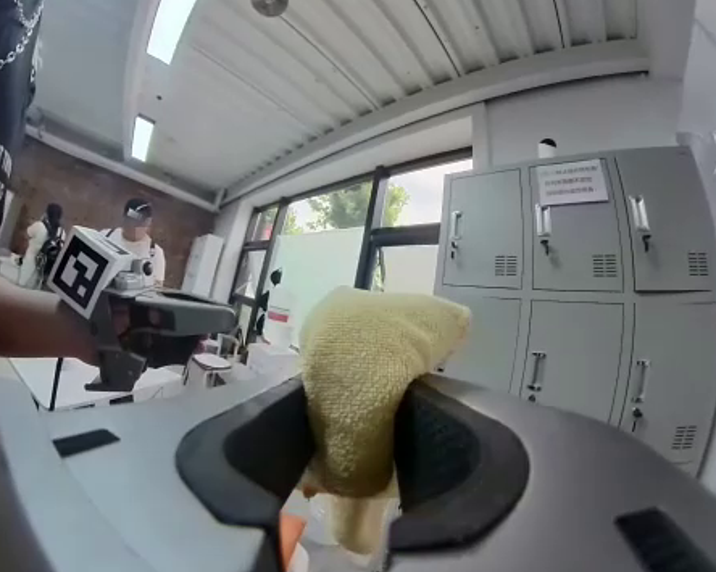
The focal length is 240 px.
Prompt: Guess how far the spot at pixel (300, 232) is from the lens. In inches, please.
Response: Around 114.7 inches

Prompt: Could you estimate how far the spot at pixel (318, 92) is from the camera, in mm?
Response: Around 1638 millimetres

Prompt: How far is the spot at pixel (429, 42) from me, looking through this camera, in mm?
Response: Around 1071 millimetres

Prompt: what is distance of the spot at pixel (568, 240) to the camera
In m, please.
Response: Around 0.582 metres

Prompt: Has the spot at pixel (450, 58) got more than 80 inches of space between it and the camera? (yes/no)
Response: No

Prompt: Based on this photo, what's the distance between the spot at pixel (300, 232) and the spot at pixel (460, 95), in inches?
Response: Around 89.0 inches

